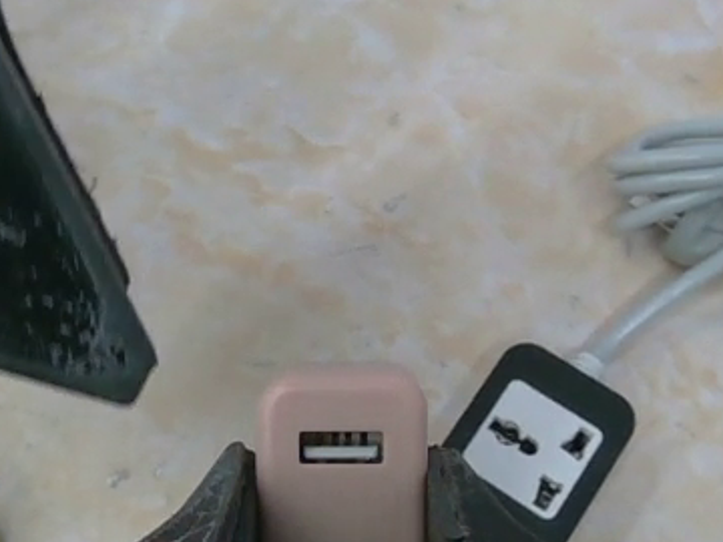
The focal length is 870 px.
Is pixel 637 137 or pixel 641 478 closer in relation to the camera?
pixel 641 478

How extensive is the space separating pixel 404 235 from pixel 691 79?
0.138 m

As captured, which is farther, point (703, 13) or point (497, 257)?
point (703, 13)

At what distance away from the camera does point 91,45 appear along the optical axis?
0.380 meters

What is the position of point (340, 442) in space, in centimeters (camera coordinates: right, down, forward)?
(-0.3, 2.5, 12.5)

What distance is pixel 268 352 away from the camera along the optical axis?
1.047ft

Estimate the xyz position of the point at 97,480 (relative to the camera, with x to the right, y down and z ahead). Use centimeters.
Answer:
(-9.3, 7.4, 30.2)

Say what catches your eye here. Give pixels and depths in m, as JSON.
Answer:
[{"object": "dusty-pink USB charger plug", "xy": [342, 526], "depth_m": 0.122}]

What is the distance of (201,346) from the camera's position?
32.1cm

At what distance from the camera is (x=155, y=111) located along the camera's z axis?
365 millimetres

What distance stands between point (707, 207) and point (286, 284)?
0.158m

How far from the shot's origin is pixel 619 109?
1.167 feet

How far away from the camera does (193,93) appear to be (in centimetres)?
36.8

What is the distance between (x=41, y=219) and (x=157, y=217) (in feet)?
0.643

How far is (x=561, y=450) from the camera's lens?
0.882 feet

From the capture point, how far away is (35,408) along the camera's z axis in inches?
12.36

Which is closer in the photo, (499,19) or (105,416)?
(105,416)

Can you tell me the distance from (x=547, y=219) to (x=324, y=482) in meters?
0.232
